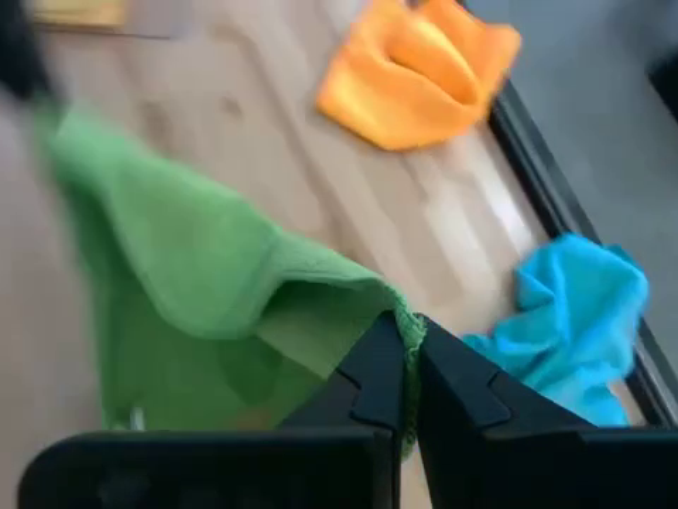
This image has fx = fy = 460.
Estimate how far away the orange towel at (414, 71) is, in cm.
48.3
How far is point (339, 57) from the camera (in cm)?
47.3
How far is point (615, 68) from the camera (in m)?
2.257
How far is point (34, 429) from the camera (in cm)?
29.4
